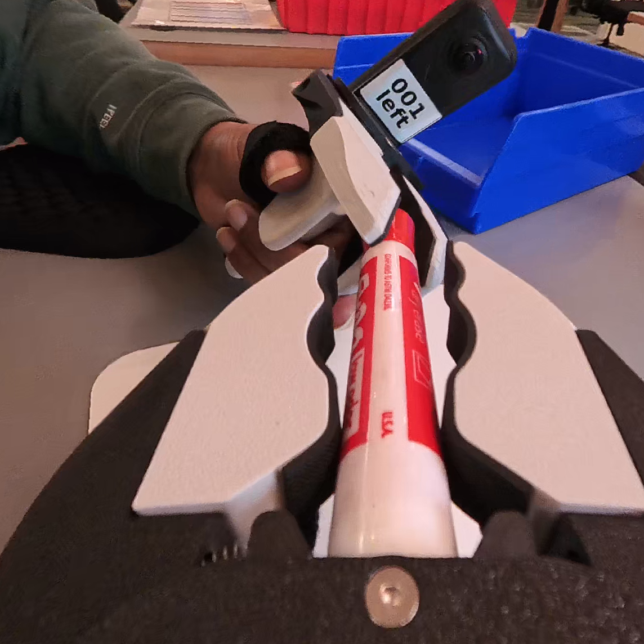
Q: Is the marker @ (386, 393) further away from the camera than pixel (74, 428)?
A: no
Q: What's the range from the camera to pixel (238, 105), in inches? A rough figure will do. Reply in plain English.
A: The depth of pixel (238, 105) is 21 in.
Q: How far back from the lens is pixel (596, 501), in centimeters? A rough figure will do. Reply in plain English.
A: In camera coordinates, pixel (596, 501) has a depth of 6 cm.
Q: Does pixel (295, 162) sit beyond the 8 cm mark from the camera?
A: yes
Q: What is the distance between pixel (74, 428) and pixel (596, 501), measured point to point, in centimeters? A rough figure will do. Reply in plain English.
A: A string stretched from pixel (74, 428) to pixel (596, 501) would measure 23 cm.
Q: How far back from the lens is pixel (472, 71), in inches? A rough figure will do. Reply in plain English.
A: Pixel (472, 71) sits 9 in from the camera.
